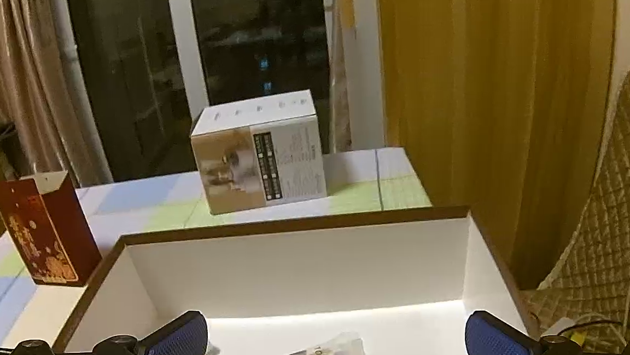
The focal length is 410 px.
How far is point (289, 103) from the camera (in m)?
0.610
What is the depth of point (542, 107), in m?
0.723
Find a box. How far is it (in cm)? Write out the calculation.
Location: (256, 149)
Edge pixels: (197, 162), (320, 142)
Apparent span = √((320 - 197)² + (162 - 142)²) = 125 px
Real span ≈ 17.9 cm
Distance from the camera = focal length × real span / apparent span = 410 × 17.9 / 125 = 58.7 cm
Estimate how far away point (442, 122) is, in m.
0.732
